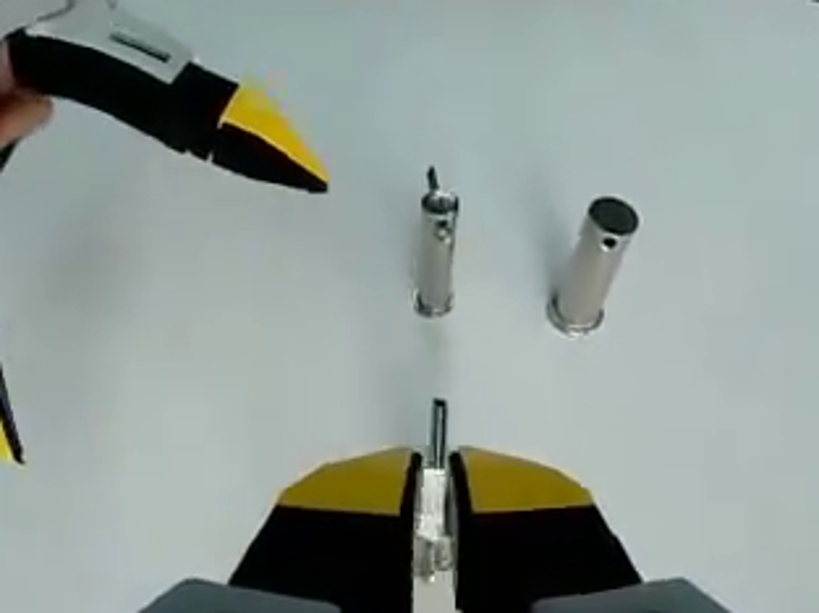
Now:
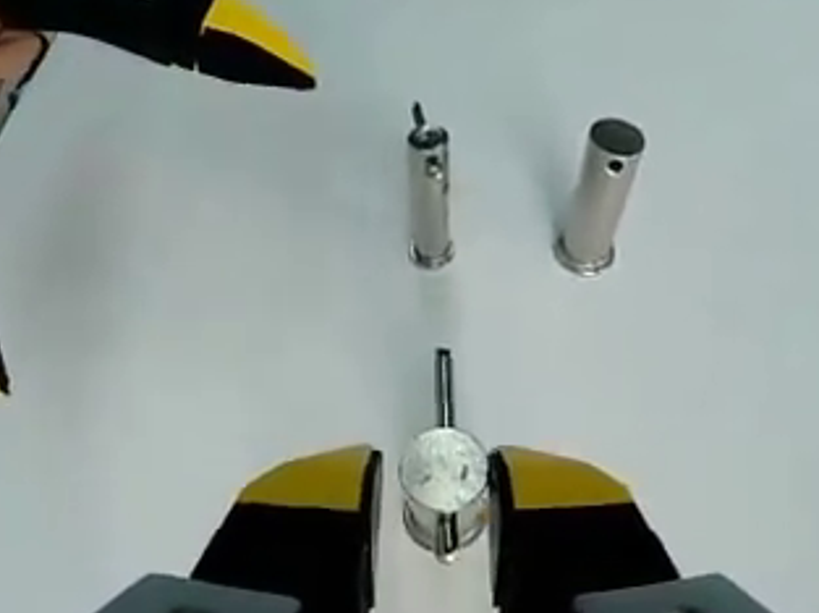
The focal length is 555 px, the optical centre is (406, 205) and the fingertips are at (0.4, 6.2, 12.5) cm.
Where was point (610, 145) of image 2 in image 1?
[607, 224]
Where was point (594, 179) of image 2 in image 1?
[589, 252]
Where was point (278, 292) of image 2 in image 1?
[287, 329]
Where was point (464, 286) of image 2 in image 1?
[461, 338]
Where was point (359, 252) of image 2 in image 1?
[364, 296]
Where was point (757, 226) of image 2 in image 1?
[743, 298]
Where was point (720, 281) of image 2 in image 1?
[703, 348]
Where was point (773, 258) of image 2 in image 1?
[756, 329]
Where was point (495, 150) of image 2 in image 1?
[499, 207]
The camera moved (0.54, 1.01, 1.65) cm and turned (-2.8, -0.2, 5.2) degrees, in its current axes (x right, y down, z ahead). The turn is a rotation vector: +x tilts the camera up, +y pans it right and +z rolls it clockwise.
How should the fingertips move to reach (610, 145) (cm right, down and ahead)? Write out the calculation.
Same point in image 1: (607, 224)
Lens distortion: small
With the camera's turn undone = (607, 224) rotated by (2.8, 0.2, -5.2) degrees = (609, 179)
Shift in y = 179 - 145 = 34 px
Pixels from centre = 179 - 205 = -26 px
Depth = (focal length × move down - pixels from centre × move ahead) / shift = (555 × 1.01 - (-26) × 1.65) / 34 = (560.55 - (-42.9)) / 34 = 603.45 / 34 = 17.7 cm
Right of the camera ≈ 6.9 cm
Down from the camera ≈ -2.0 cm
Offset = (right, down, depth) - fingertips = (6.9, -2.0, 17.7) - (0.4, 6.2, 12.5) = (6.5, -8.2, 5.2) cm
Would closing now pinch that exact spot? no
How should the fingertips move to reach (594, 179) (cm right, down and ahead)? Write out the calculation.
Same point in image 1: (589, 252)
Lens distortion: too large to triangulate
Depth by eye ≈ 18.1 cm
Right of the camera ≈ 6.4 cm
Down from the camera ≈ -0.9 cm
Offset = (right, down, depth) - fingertips = (6.4, -0.9, 18.1) - (0.4, 6.2, 12.5) = (6.0, -7.1, 5.6) cm
Would closing now pinch that exact spot? no
